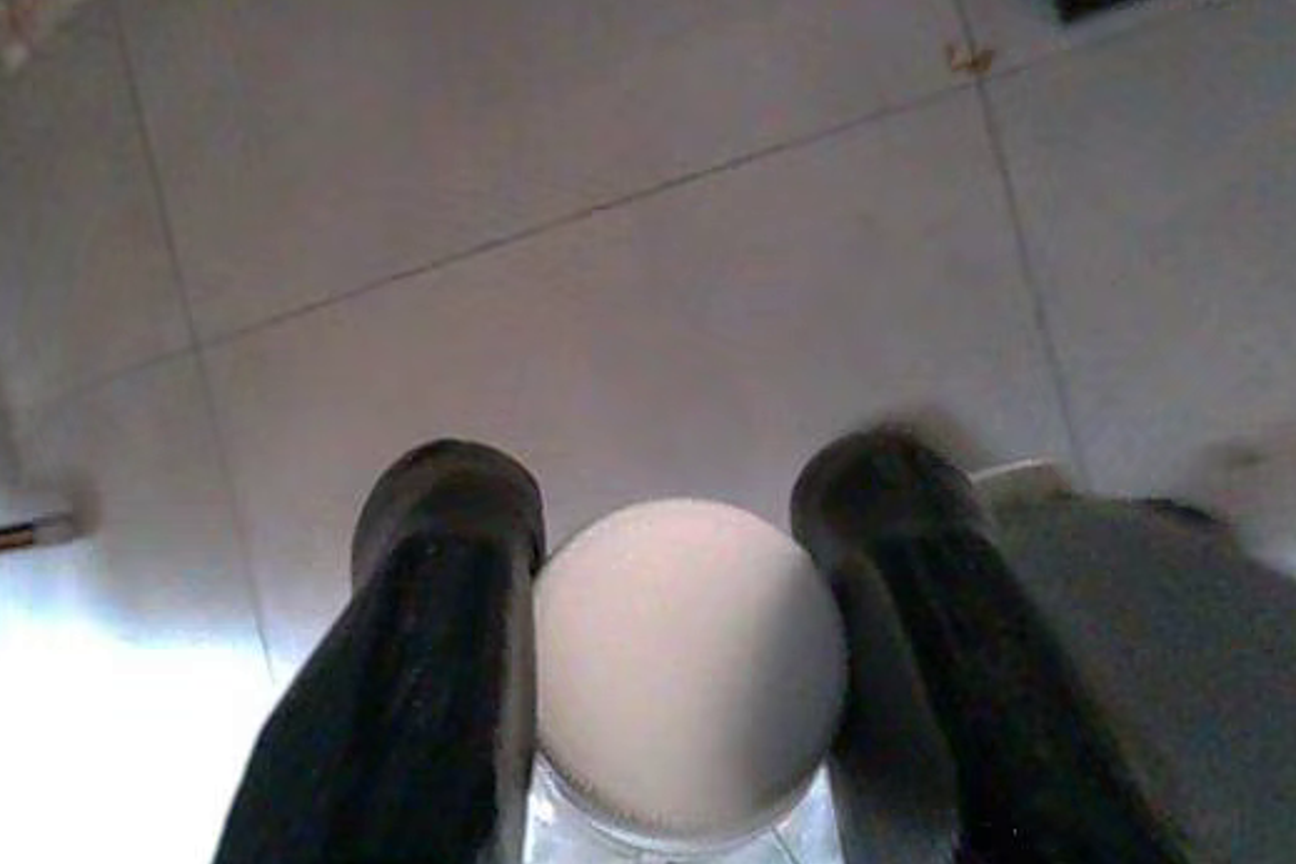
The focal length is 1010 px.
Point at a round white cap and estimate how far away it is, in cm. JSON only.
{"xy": [687, 623], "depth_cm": 8.2}
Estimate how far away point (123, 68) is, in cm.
77.2
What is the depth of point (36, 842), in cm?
83.8
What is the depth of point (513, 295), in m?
0.67
